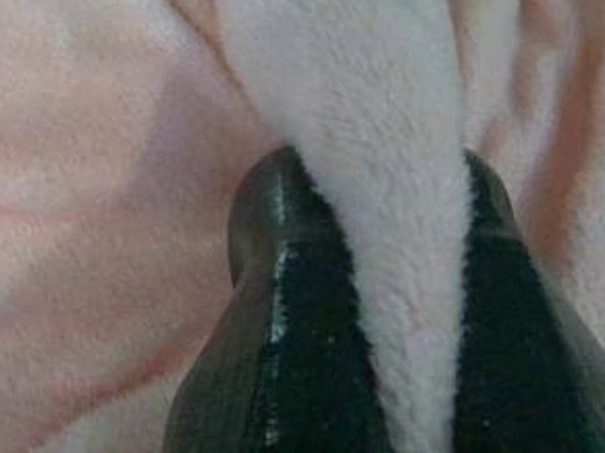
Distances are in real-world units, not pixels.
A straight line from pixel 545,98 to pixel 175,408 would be 7.3 centimetres long.
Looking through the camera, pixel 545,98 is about 11.7 centimetres away.
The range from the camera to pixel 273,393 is 6.2 centimetres.
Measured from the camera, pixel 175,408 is 7.1 centimetres away.
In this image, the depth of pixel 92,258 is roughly 10.8 centimetres.
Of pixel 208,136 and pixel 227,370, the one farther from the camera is pixel 208,136.
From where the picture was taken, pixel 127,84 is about 11.3 centimetres away.
